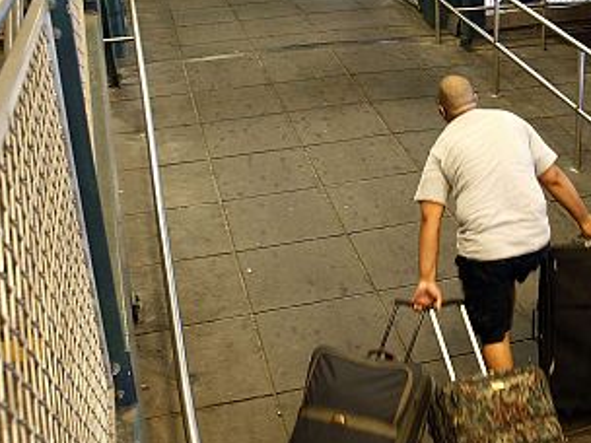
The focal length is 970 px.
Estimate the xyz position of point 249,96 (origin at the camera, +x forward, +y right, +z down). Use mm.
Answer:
(8955, -398, -1143)

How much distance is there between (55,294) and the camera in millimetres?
1937

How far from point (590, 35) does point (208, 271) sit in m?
6.81

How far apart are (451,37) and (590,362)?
22.6 feet

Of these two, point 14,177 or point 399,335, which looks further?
point 399,335

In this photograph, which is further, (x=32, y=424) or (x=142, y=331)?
(x=142, y=331)

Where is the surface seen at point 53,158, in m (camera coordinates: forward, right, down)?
(2.16, -0.50, -0.14)

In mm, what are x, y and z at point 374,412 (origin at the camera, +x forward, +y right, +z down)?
(3624, 296, 703)

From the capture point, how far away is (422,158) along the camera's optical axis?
7.33 meters

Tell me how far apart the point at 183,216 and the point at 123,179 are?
2.90 feet

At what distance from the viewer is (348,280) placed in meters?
5.76

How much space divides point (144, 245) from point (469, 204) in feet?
9.75

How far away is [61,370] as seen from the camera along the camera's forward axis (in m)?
1.90

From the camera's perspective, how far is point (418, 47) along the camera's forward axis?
10.2m

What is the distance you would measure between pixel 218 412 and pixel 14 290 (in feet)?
11.1

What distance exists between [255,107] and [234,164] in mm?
1282

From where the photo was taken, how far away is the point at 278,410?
4.70 meters

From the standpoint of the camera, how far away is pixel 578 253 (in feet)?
13.4

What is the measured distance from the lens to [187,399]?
332 cm

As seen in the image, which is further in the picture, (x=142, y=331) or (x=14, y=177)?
(x=142, y=331)

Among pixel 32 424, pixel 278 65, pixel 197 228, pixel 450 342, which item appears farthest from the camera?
pixel 278 65

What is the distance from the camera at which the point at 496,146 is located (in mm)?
3942

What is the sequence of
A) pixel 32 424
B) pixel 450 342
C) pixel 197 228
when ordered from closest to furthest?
pixel 32 424
pixel 450 342
pixel 197 228
